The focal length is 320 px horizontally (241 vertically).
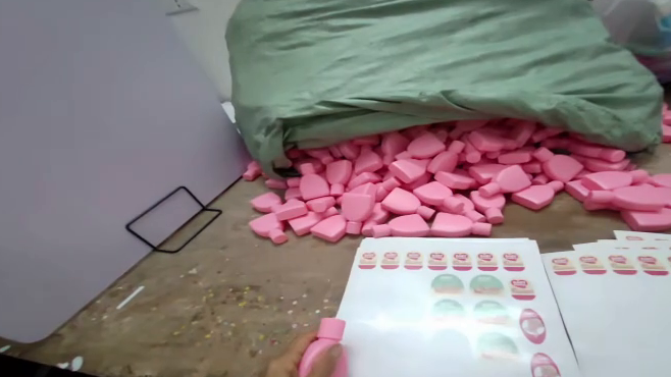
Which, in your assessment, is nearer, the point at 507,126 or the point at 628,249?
the point at 628,249

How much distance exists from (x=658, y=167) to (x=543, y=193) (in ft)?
0.854

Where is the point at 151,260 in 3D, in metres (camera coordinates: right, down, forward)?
(-0.323, 0.174, 0.597)

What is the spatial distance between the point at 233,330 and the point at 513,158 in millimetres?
578

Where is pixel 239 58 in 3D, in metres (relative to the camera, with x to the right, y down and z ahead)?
(-0.200, -0.367, 0.779)

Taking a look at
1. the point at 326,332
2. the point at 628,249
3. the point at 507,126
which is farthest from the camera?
the point at 507,126

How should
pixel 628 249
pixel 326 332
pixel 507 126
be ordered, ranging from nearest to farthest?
1. pixel 326 332
2. pixel 628 249
3. pixel 507 126

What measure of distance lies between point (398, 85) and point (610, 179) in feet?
1.387

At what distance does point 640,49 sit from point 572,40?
251 mm

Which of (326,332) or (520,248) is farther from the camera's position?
(520,248)

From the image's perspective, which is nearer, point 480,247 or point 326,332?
point 326,332

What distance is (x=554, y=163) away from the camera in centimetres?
51.4

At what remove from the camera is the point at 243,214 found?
67.9 centimetres

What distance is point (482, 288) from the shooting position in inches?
14.01

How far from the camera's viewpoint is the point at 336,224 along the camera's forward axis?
1.773ft

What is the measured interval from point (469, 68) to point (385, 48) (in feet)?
0.548

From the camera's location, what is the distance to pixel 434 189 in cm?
53.2

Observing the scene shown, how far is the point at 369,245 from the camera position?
18.84 inches

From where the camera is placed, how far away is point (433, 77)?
2.015 ft

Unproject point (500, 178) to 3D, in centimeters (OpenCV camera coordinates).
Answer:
(27.7, -2.4, 50.7)

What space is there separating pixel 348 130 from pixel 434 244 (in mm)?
308

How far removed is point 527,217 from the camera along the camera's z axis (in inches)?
19.03

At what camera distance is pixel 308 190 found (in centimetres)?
63.0
